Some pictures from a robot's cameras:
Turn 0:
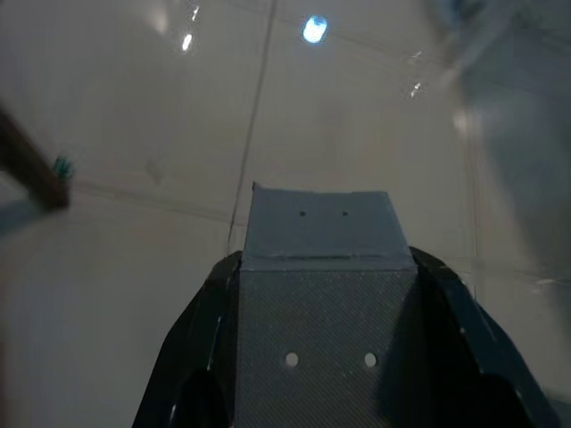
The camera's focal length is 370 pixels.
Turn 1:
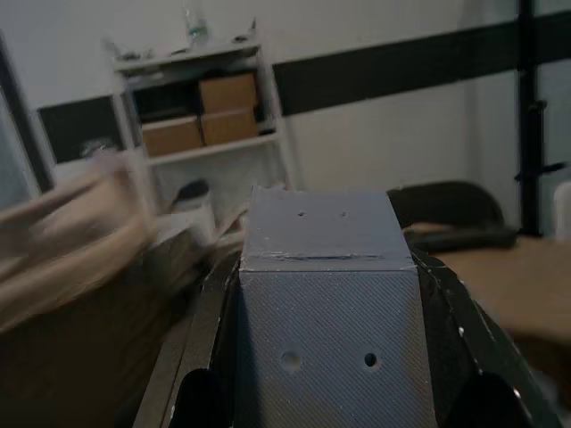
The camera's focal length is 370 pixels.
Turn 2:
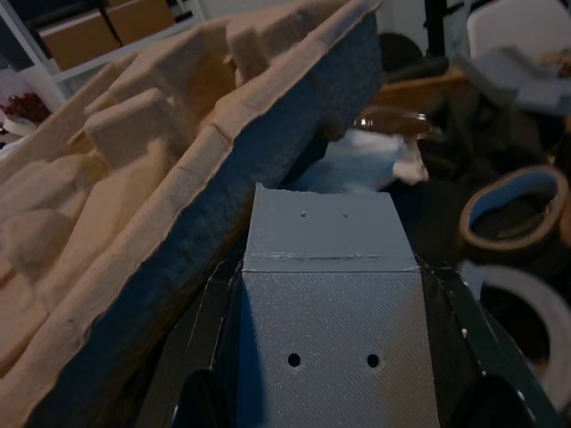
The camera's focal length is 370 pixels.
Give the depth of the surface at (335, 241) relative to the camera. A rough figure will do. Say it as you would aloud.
Ten centimetres
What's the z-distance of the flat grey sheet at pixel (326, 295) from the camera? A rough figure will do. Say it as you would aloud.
Eight centimetres
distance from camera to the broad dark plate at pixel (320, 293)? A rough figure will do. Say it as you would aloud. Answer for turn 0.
Nine centimetres
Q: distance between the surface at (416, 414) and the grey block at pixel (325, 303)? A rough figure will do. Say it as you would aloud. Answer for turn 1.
Three centimetres
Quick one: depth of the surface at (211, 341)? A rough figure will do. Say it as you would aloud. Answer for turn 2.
Seven centimetres
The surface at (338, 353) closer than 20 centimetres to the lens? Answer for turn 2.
Yep
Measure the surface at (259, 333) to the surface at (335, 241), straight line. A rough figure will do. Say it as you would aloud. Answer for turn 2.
Three centimetres
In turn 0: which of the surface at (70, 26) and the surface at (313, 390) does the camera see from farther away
The surface at (70, 26)
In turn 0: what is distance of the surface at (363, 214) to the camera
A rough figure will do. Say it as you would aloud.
Eleven centimetres
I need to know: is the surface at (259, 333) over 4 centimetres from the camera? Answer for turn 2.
Yep
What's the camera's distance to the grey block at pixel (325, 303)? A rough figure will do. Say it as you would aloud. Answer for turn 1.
Eight centimetres
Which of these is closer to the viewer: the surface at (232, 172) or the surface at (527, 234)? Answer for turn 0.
The surface at (232, 172)
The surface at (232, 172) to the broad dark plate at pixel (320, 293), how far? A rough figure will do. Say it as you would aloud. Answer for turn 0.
Seventy-three centimetres
